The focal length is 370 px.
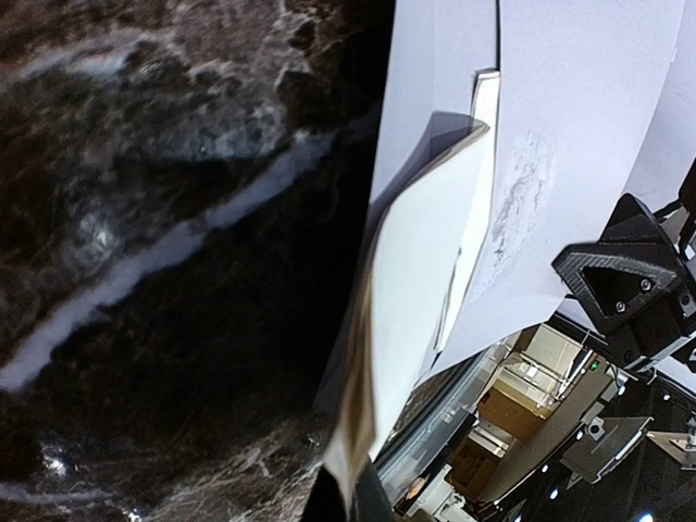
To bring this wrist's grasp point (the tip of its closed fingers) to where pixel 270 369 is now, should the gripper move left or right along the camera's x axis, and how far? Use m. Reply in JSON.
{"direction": "left", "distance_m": 0.018}

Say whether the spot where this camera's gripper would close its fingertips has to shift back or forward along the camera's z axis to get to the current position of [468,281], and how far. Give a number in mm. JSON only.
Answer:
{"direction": "forward", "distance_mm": 49}

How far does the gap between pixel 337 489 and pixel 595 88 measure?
0.141 meters

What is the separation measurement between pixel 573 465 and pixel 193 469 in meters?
1.037

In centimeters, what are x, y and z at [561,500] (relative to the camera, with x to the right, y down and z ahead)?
(310.4, 331.4, 381.4)

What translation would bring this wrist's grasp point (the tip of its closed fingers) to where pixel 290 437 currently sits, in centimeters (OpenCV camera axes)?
(-1.7, 0.0, 1.4)

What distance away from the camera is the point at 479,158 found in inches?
3.30

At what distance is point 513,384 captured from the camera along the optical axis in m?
4.896

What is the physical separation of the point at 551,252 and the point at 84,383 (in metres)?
0.181

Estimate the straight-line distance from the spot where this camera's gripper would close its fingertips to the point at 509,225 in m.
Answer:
0.098

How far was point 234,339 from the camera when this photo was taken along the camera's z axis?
6.6 cm

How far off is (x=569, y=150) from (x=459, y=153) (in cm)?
7.2

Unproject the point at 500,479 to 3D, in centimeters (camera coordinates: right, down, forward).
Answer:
(243.3, 324.7, 459.7)

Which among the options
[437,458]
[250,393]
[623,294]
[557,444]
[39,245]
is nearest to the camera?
[39,245]

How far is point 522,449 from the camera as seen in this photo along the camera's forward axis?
4.532 metres

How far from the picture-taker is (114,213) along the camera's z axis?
3.9 cm

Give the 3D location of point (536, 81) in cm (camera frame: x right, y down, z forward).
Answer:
(5.7, -5.2, 8.8)

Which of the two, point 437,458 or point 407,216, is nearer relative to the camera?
point 407,216

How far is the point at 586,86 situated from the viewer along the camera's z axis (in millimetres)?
94

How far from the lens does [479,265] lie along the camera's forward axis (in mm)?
138

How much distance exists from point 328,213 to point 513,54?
6.5cm

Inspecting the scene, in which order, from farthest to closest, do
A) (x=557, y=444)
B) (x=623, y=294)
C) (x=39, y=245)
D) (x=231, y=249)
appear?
1. (x=557, y=444)
2. (x=623, y=294)
3. (x=231, y=249)
4. (x=39, y=245)

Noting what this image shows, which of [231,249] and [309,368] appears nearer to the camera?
[231,249]

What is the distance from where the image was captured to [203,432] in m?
0.072

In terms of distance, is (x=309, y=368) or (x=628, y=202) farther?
(x=628, y=202)

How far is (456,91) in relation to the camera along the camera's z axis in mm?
79

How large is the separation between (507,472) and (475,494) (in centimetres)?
62.9
